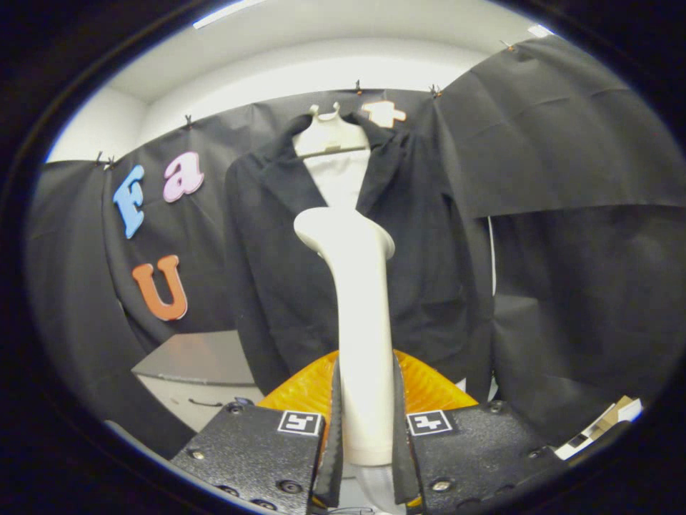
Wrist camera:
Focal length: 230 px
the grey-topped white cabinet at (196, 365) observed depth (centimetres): 43.7
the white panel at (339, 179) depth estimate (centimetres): 37.4
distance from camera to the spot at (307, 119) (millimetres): 389
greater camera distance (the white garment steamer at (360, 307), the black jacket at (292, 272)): black jacket
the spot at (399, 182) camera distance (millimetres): 370
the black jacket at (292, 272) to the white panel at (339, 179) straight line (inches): 7.6
